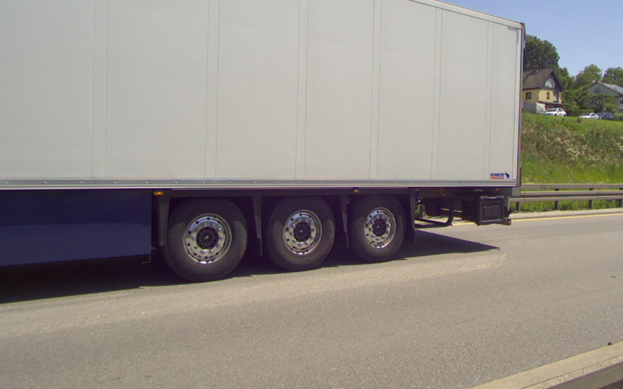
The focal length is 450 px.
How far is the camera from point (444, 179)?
736 cm

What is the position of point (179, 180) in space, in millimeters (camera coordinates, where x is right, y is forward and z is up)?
(-1521, 5370, 167)

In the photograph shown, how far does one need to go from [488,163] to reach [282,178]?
12.8 feet

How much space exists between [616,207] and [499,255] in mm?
11139

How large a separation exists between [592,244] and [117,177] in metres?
8.16

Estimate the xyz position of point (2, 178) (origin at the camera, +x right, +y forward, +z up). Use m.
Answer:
(-3.00, 4.58, 0.16)

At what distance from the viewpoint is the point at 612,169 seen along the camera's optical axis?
2995cm

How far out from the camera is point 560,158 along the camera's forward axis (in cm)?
3264

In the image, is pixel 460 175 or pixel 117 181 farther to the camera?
pixel 460 175

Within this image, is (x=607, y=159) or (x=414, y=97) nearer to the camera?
(x=414, y=97)

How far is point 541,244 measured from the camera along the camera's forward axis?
27.6 feet

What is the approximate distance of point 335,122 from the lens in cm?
626

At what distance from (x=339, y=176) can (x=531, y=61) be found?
15.0 ft

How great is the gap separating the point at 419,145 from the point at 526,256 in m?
2.43

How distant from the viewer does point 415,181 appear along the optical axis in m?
7.12

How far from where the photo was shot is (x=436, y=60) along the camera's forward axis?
704 cm

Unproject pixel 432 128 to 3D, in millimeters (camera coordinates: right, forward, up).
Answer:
(1917, 7090, 1012)

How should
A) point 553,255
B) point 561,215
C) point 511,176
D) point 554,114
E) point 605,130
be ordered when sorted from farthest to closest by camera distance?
1. point 554,114
2. point 605,130
3. point 561,215
4. point 511,176
5. point 553,255

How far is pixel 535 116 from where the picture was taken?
8321mm

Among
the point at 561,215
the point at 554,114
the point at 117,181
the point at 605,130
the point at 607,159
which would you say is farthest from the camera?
the point at 554,114

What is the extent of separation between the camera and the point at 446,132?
726 cm

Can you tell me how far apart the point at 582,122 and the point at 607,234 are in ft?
144

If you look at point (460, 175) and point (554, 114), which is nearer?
point (460, 175)
